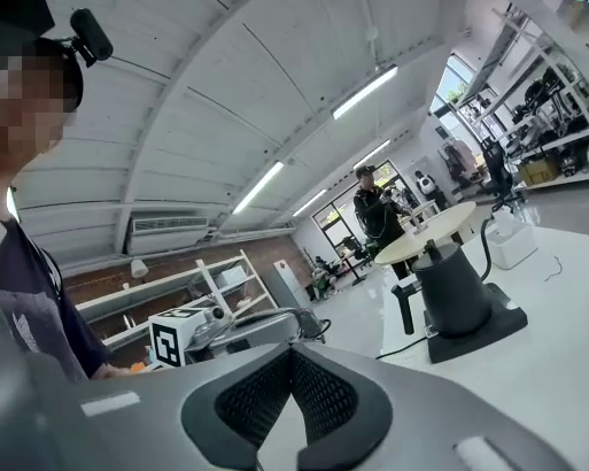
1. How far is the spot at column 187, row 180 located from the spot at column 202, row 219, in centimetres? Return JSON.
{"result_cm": 81.9}
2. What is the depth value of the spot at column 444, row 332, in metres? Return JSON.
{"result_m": 0.255}
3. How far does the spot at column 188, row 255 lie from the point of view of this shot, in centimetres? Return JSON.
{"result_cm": 305.8}
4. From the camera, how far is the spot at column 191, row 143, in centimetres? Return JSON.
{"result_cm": 173.3}
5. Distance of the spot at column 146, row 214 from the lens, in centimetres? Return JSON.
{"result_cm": 202.7}
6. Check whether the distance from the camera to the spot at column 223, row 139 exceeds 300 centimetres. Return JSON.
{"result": false}
